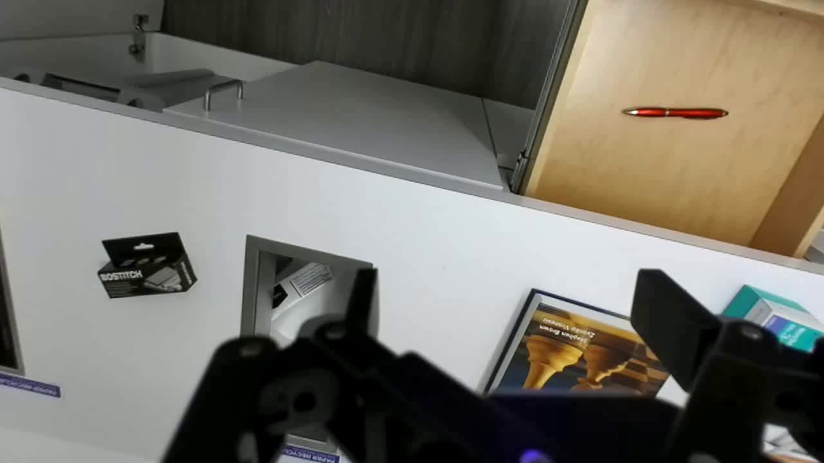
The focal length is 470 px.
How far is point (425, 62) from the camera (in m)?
1.325
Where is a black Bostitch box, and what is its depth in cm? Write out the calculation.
Position in the image: (147, 269)
Endpoints: (100, 269), (189, 261)
Size in pixels = √((189 - 100)² + (269 - 261)²) = 89 px
Physical size ≈ 10.9 cm
Distance = focal length × physical size / size in pixels = 470 × 10.9 / 89 = 57.6 cm
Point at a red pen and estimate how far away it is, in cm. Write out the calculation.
Position in the image: (691, 113)
Endpoints: (622, 111), (727, 114)
Size in pixels = √((727 - 622)² + (114 - 111)²) = 105 px
Physical size ≈ 13.6 cm
Distance = focal length × physical size / size in pixels = 470 × 13.6 / 105 = 60.9 cm
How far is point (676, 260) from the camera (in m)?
0.561
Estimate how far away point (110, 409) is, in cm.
73.8
